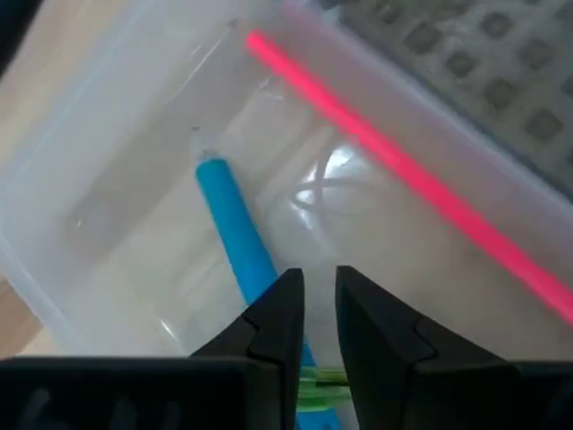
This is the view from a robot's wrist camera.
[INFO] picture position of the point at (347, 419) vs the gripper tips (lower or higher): lower
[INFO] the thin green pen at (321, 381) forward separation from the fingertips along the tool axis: 0.3 in
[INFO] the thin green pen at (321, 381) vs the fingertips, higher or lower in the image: lower
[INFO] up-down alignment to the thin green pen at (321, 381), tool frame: down: 1.7 in
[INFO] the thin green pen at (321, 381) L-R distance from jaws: right: 0.1 in
